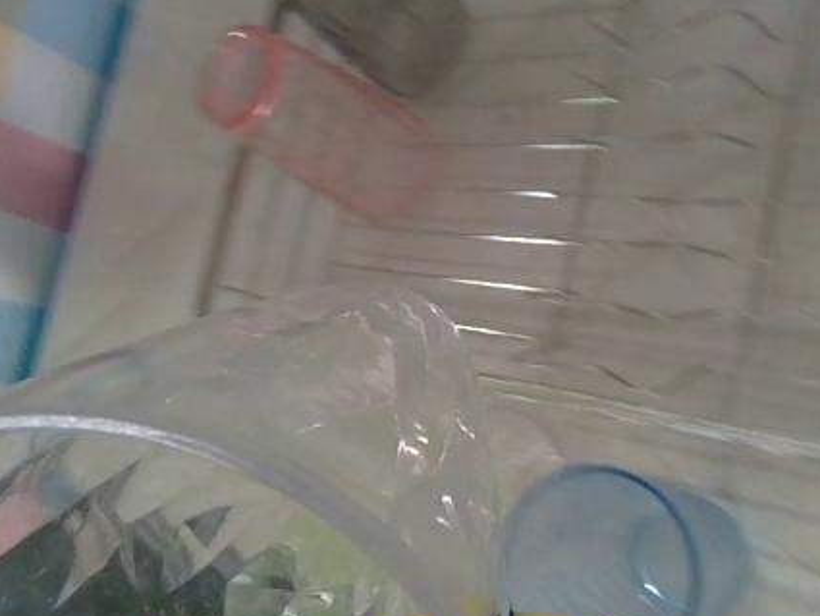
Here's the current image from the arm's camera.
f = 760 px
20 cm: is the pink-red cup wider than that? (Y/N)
N
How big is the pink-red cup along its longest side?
roughly 17.4 cm
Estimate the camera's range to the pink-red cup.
roughly 44.9 cm
